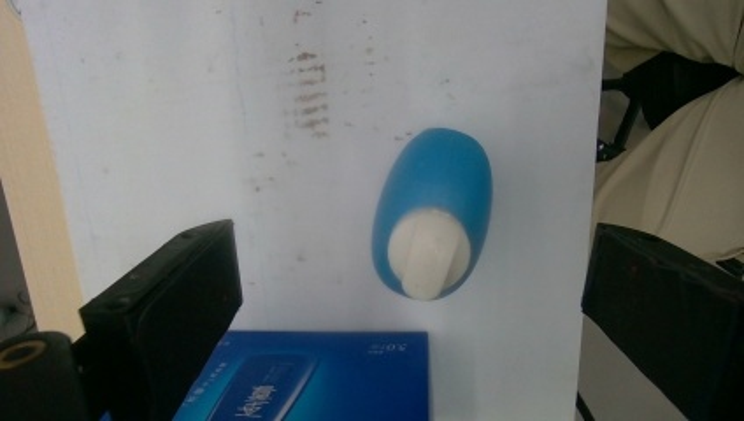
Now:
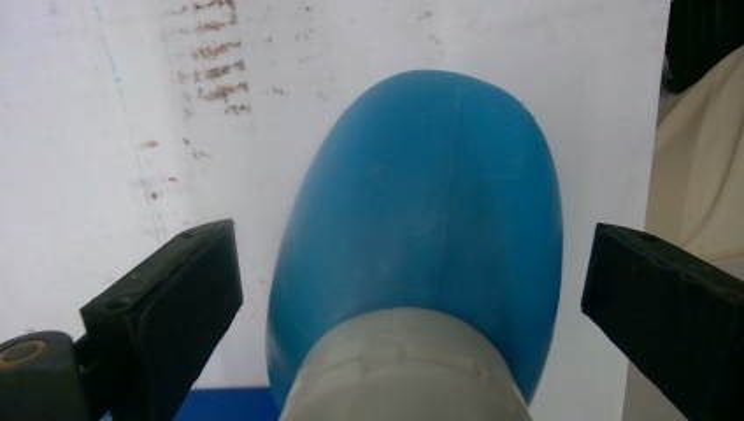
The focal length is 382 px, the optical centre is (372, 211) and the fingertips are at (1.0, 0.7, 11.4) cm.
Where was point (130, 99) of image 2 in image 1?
[250, 125]
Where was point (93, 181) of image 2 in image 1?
[218, 177]
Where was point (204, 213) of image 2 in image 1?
[290, 203]
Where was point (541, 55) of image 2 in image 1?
[519, 109]
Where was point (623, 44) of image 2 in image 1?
[572, 105]
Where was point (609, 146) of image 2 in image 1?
[564, 170]
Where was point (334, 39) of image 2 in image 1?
[386, 93]
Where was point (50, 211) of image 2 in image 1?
[186, 196]
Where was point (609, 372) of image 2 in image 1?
[567, 326]
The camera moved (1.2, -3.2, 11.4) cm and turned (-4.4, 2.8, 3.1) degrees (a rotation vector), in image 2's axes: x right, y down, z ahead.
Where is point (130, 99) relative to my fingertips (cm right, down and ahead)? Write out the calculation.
In image 1: (250, 125)
Lens distortion: small
With the camera's turn undone = (250, 125) rotated by (4.4, -2.8, -3.1) degrees = (221, 99)
Parallax in x = 221 − 130 = 91 px
Pixels from centre = 221 − 372 = -151 px
Depth = (focal length × move right − pixels from centre × move ahead) ÷ parallax = (382 × 1.2 − (-151) × 11.4) ÷ 91 = (458.4 − (-1721.4)) ÷ 91 = 2179.8 ÷ 91 = 24.0 cm
Right of the camera ≈ -15.4 cm
Down from the camera ≈ -7.1 cm
From the fingertips = (right, down, depth) − fingertips = (-15.4, -7.1, 24.0) − (1.0, 0.7, 11.4) = (-16.4, -7.8, 12.6) cm
Between the fingers? no
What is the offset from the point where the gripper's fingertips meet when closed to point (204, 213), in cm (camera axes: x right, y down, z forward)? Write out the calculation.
In image 1: (290, 203)
Lens distortion: small
With the camera's turn undone = (290, 203) rotated by (4.4, -2.8, -3.1) degrees = (269, 178)
Parallax in x = 269 − 204 = 65 px
Pixels from centre = 269 − 372 = -103 px
Depth = (focal length × move right − pixels from centre × move ahead) ÷ parallax = (382 × 1.2 − (-103) × 11.4) ÷ 65 = (458.4 − (-1174.2)) ÷ 65 = 1632.6 ÷ 65 = 25.1 cm
Right of the camera = (x − centre x) × depth ÷ focal length = (204 − 372) × 25.1 ÷ 382 = -11.0 cm
Down from the camera = (y − centre y) × depth ÷ focal length = (213 − 211) × 25.1 ÷ 382 = 0.1 cm
From the fingertips = (right, down, depth) − fingertips = (-11.0, 0.1, 25.1) − (1.0, 0.7, 11.4) = (-12.0, -0.6, 13.7) cm
Between the fingers? no
